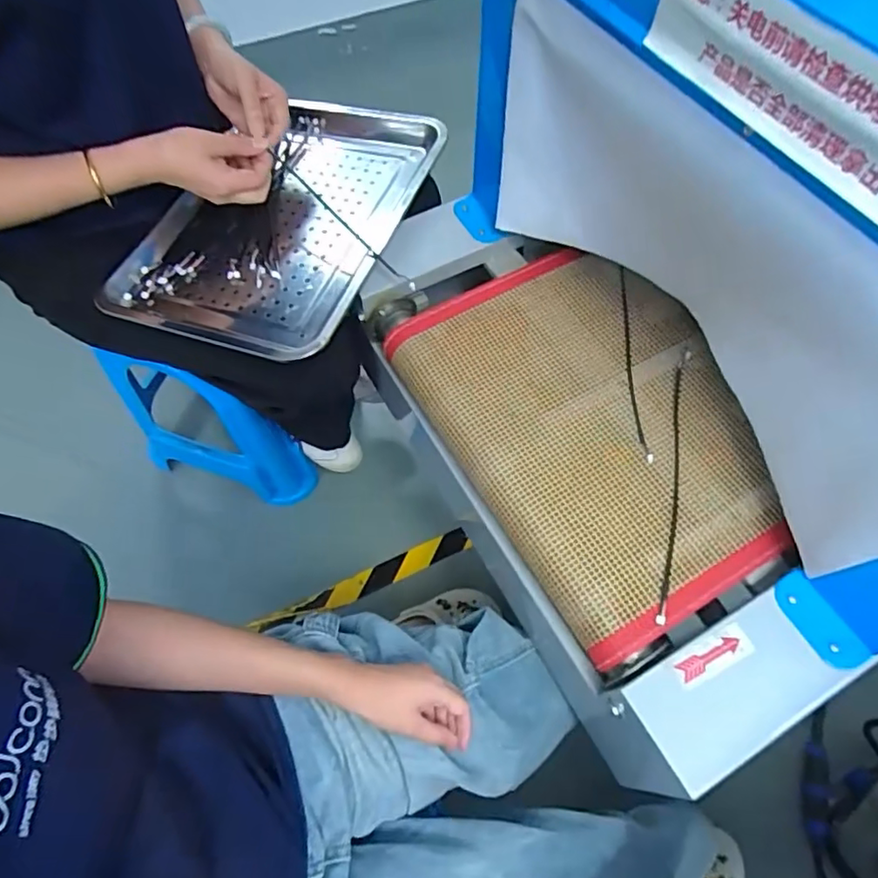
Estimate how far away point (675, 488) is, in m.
0.539
